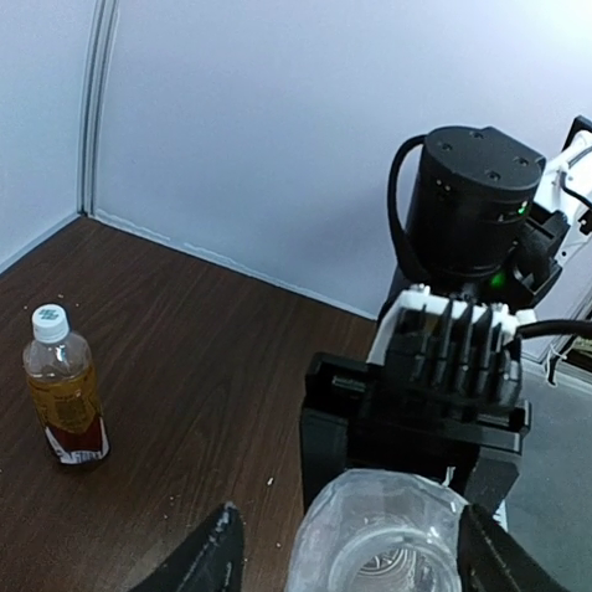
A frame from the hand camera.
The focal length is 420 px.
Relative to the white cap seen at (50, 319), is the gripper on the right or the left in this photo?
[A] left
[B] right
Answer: [B]
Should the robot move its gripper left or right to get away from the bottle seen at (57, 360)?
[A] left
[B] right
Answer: [B]
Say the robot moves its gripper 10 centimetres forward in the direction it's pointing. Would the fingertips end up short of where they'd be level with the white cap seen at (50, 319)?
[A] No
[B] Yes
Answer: [B]
